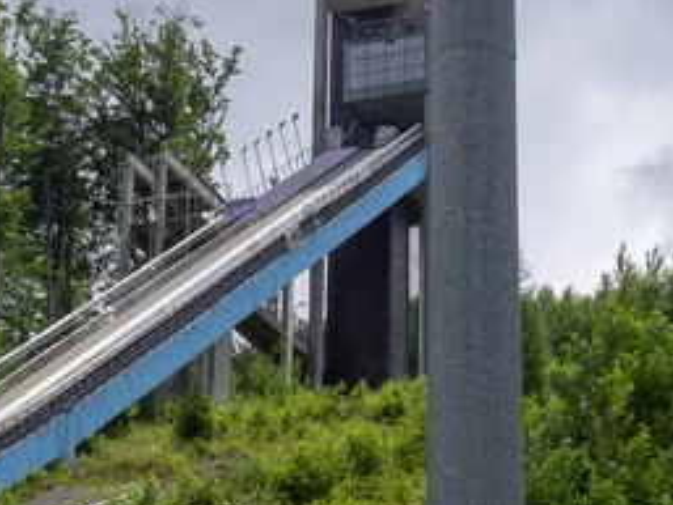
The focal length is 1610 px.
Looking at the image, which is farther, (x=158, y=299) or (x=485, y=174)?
(x=158, y=299)

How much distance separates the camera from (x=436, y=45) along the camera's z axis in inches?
216

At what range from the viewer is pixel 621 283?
38.7 m

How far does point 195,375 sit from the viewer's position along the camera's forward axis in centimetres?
3806

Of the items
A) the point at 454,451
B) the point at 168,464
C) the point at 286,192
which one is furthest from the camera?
the point at 286,192

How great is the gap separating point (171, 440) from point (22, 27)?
24.8 meters

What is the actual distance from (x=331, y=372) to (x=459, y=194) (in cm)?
3910

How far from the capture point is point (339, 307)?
148 ft

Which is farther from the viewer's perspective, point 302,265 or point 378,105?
point 378,105

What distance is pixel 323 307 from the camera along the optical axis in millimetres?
43491

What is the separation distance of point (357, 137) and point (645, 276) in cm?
1079

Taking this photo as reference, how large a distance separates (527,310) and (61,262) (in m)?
24.0

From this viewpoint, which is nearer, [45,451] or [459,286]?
[459,286]

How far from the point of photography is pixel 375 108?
46567 millimetres

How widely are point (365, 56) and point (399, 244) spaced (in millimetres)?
5781

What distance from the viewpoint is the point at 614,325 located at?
16.4m

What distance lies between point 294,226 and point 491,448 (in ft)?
103

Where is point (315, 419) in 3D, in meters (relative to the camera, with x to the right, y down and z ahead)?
(-0.37, 2.88, 27.84)

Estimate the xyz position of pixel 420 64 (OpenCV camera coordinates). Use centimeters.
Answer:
(233, -525, 4474)

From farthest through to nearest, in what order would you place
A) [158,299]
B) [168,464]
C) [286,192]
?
[286,192] > [158,299] > [168,464]

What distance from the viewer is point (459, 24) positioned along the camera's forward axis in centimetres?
541

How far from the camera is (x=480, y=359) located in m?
5.11

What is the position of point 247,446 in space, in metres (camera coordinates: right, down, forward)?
(-1.47, 3.18, 26.47)
